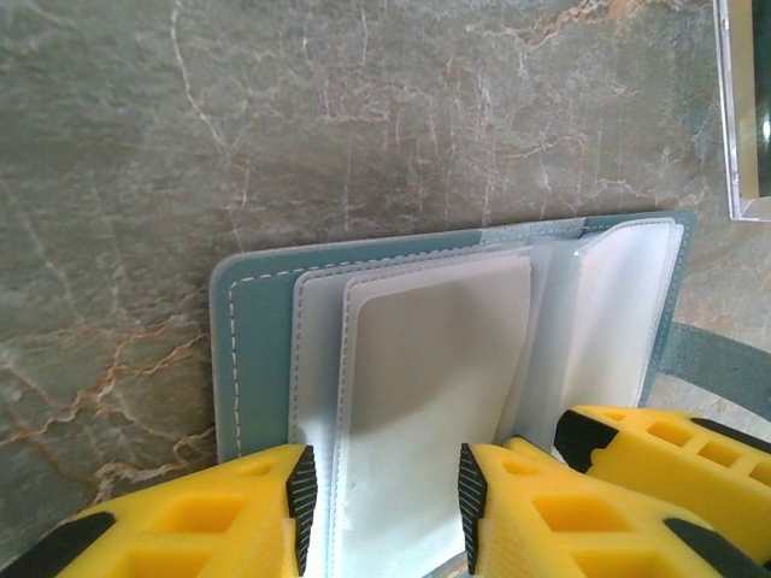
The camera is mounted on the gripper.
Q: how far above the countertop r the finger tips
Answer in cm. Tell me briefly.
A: To bring its tips level with the countertop, the hand must descend 1.6 centimeters.
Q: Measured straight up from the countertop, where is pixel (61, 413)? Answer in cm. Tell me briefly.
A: Measured up from the countertop, pixel (61, 413) is at 0.0 centimeters.
